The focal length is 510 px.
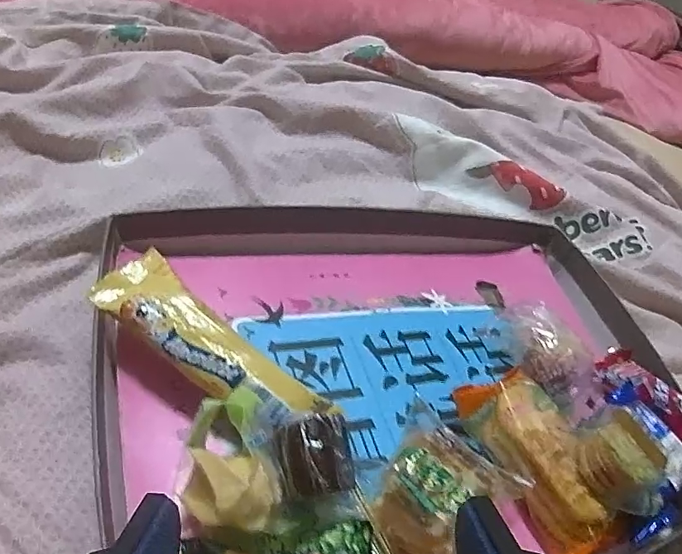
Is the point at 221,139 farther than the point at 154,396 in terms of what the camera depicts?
Yes

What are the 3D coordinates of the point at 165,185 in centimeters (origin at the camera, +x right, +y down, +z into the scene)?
(-11.3, -6.2, 31.8)

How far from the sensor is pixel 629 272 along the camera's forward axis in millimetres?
358

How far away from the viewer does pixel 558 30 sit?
2.809ft

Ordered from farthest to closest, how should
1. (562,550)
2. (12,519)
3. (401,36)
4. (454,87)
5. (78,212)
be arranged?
(401,36), (454,87), (78,212), (562,550), (12,519)

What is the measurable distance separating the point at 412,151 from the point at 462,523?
34.3cm

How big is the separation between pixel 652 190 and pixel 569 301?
30.8cm

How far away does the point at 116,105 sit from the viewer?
37.1cm

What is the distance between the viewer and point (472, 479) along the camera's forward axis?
0.583ft

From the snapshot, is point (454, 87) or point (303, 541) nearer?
point (303, 541)

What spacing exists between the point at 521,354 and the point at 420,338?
55 millimetres

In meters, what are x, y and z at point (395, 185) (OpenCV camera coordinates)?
(0.042, -0.072, 0.395)

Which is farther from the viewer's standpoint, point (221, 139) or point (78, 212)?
point (221, 139)

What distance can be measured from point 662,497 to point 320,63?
487 millimetres

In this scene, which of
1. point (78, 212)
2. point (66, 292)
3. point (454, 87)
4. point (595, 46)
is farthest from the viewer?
point (595, 46)

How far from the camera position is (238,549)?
14.3 centimetres

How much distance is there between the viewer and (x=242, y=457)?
16.6 cm

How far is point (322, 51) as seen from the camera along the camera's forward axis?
0.55 m

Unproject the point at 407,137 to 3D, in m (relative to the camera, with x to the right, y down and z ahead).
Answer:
(0.054, -0.116, 0.407)

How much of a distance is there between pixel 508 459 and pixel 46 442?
19.8 centimetres

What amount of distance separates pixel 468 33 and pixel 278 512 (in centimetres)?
75.9

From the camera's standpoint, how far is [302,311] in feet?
0.87

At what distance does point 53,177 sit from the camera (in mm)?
303
